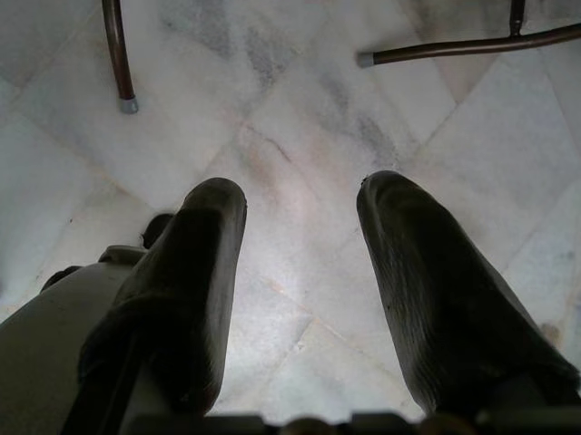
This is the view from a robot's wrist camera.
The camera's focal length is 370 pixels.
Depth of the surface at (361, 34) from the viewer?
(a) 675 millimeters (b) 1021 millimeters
(a)
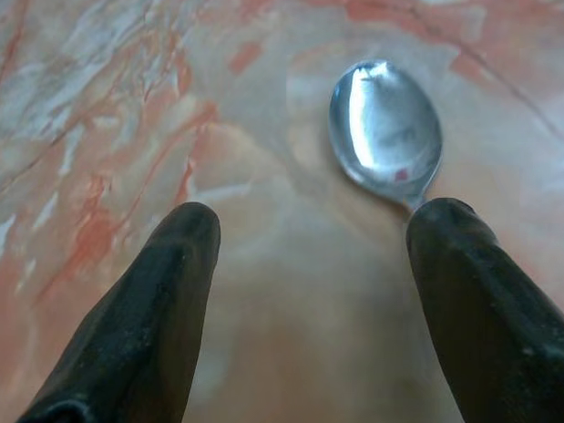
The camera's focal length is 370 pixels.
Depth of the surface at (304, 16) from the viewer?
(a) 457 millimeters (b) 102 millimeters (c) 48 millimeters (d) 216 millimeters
(d)
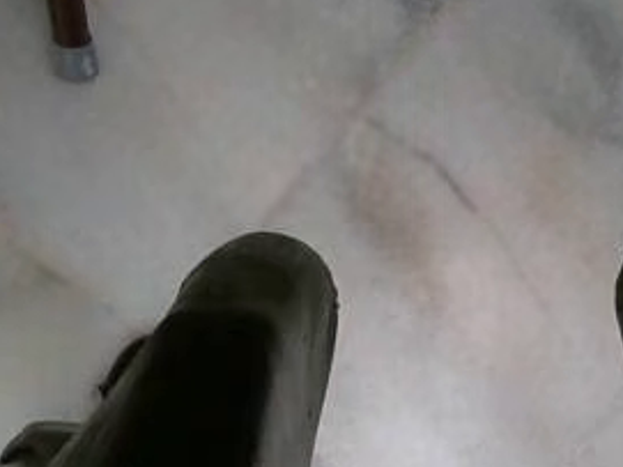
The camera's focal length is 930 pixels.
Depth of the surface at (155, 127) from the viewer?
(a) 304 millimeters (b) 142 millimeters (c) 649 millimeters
(c)
